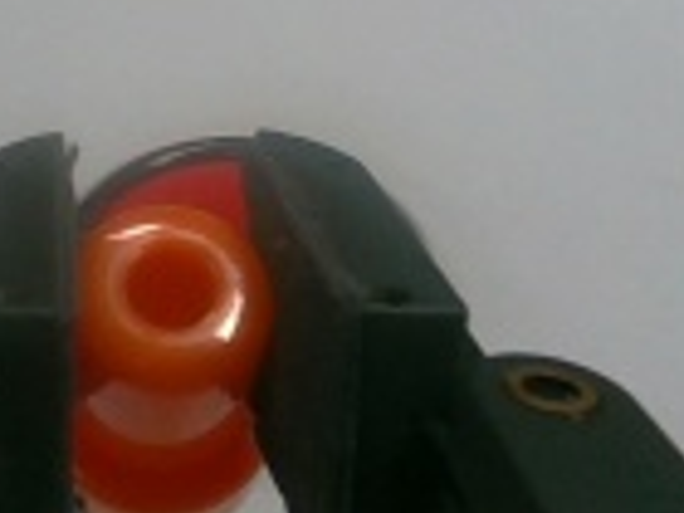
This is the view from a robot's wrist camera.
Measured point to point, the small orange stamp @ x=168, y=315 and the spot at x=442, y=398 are 1.0 in apart.
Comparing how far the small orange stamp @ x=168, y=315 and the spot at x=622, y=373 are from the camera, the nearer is the small orange stamp @ x=168, y=315.
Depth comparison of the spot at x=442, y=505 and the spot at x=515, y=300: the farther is the spot at x=515, y=300.
